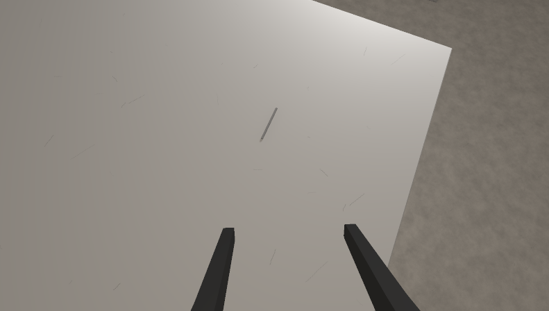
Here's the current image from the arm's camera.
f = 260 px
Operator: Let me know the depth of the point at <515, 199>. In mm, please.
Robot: 1307 millimetres
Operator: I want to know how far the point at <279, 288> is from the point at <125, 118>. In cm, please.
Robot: 33.7 centimetres
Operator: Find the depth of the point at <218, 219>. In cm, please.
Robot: 35.7 centimetres
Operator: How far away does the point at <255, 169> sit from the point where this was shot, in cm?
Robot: 38.3 centimetres
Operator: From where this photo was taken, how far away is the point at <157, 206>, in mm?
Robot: 362 millimetres
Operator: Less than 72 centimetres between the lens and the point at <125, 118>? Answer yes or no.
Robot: yes
